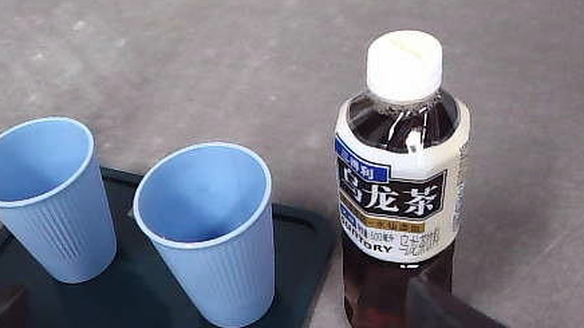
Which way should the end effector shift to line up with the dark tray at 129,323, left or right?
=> Left.
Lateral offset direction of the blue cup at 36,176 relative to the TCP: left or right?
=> Left.
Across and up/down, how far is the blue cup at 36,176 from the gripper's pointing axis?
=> Left 0.133 metres, then down 0.103 metres.
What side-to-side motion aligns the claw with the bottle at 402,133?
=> Right 0.080 metres.
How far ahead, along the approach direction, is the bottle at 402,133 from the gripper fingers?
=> Approx. 0.144 metres.
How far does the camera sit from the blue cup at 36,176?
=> Approx. 0.443 metres.
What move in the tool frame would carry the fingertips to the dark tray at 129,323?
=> Left 0.062 metres, then down 0.189 metres, then forward 0.245 metres.
